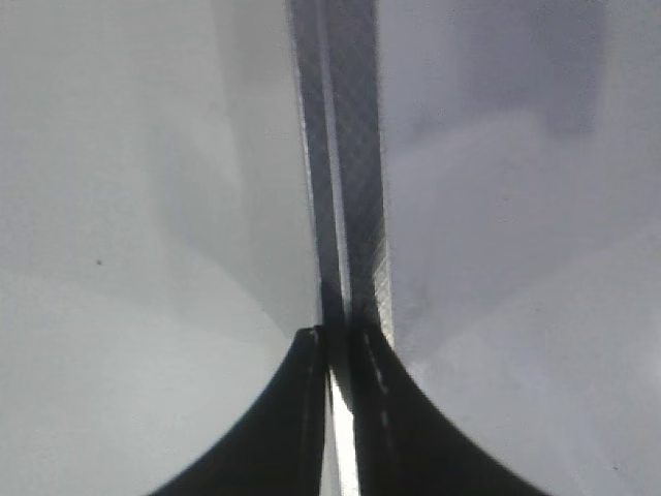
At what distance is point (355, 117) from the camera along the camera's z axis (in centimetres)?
10.3

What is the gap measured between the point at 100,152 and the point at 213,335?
0.168 feet

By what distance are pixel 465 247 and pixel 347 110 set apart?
0.042 metres

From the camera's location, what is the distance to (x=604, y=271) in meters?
0.121

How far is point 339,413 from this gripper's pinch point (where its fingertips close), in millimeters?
13

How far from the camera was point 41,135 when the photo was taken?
11.1 cm

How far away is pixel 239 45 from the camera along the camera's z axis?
0.106 m

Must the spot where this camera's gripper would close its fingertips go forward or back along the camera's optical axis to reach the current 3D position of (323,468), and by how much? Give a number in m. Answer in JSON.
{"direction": "forward", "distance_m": 0.022}

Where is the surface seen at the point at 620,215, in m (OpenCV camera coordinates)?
(0.066, -0.004, 0.117)

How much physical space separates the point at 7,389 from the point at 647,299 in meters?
0.161

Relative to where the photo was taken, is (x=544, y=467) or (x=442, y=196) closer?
(x=442, y=196)

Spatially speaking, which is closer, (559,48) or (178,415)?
(559,48)

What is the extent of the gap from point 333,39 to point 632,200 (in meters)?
0.076

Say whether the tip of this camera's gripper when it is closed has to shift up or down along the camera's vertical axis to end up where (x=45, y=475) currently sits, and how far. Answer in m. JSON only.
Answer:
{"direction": "down", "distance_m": 0.032}

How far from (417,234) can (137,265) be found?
0.066 m

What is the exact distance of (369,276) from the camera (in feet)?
0.379

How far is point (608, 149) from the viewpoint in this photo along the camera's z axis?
0.366 feet

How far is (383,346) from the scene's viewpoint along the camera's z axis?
105 mm

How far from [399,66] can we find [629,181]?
0.058 metres

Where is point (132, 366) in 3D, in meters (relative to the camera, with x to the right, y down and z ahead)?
(-0.051, 0.035, 0.131)

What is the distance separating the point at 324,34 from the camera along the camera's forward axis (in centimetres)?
9.9

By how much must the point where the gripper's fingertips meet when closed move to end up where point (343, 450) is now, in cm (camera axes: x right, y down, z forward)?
(0.1, 2.2, 1.3)

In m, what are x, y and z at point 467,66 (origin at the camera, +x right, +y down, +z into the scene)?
(0.028, -0.034, 0.104)

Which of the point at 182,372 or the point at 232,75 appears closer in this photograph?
the point at 232,75

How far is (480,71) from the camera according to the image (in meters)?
0.105
